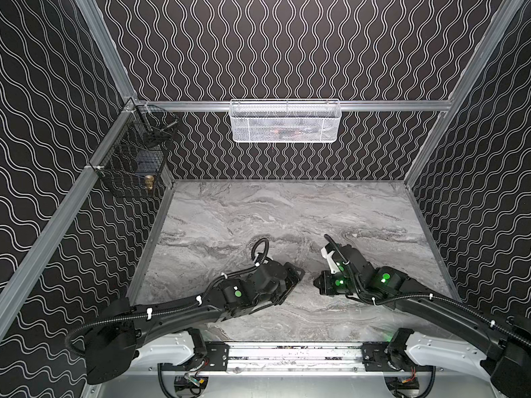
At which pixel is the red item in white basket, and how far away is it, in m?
(276, 131), 0.973 m
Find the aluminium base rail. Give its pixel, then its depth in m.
(261, 358), 0.768 m
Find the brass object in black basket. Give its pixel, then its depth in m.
(147, 181), 0.828 m
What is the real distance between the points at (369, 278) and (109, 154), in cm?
81.6
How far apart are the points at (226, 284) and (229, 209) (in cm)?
56.2
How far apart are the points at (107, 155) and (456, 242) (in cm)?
121.6
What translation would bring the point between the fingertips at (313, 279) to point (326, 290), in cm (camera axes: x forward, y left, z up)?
-11.0, -1.7, 0.2
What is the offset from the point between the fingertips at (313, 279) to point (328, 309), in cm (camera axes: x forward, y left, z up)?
6.3, -6.1, -11.9
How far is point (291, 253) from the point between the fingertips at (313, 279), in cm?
20.2
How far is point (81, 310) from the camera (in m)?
0.707
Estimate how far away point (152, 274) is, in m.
0.930
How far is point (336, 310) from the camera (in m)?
0.850
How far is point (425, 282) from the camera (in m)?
0.913
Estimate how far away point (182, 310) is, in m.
0.486
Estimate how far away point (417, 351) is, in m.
0.609
